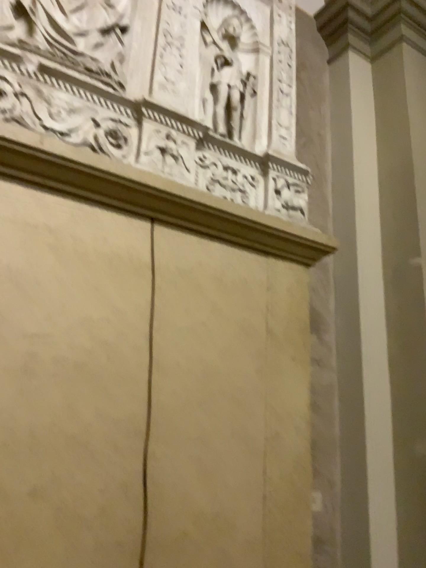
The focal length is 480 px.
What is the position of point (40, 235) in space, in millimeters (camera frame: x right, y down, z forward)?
(-514, -140, 1408)

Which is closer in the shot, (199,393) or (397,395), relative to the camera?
(199,393)

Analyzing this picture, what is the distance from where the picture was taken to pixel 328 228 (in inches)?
95.0

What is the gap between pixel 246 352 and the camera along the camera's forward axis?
1720 millimetres

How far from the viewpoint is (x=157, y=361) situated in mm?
1521

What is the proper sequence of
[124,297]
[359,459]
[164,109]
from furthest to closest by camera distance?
1. [359,459]
2. [164,109]
3. [124,297]

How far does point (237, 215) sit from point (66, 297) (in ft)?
2.21

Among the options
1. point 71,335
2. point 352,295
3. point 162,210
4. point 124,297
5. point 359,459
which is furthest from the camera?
point 352,295

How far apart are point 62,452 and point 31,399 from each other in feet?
0.55

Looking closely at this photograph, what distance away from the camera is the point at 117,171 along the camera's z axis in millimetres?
1508

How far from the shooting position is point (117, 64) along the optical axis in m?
1.77

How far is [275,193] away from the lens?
6.56 ft

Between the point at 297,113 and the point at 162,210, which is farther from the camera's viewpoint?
the point at 297,113

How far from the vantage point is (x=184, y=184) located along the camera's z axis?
1.68m

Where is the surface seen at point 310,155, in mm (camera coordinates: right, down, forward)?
(517, -679, 2547)

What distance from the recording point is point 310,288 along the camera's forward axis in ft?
7.68

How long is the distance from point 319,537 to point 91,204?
5.35 feet

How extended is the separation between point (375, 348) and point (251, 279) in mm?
817

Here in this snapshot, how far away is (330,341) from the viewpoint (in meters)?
2.27

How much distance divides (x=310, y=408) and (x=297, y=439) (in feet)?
1.42

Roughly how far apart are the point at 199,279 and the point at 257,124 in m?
0.88

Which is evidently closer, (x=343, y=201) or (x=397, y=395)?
(x=397, y=395)

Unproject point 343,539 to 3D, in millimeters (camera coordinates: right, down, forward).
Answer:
(542, 1070, 1986)
